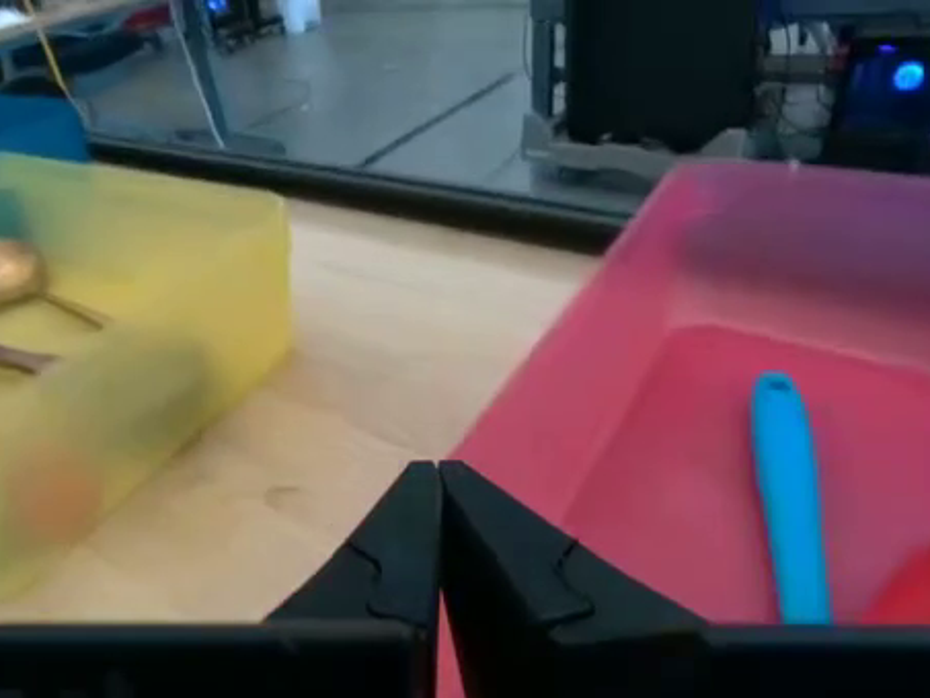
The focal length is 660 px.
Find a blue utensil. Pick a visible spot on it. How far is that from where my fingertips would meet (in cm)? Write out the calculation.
Where the fingertips would meet: at (433, 484), depth ~ 10.9 cm
Blue utensil: at (783, 438), depth ~ 20.8 cm
Ahead = object depth - fingertip depth = 20.8 - 10.9 = 9.9 cm
Right of the fingertips ~ 12.0 cm
Down from the fingertips ~ 0.3 cm
Total distance = sqrt(ahead**2 + right**2 + down**2) = sqrt(9.9**2 + 12.0**2 + 0.3**2) = 15.6 cm
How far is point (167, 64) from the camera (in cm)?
384.4
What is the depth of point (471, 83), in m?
3.513
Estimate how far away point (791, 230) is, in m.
0.241
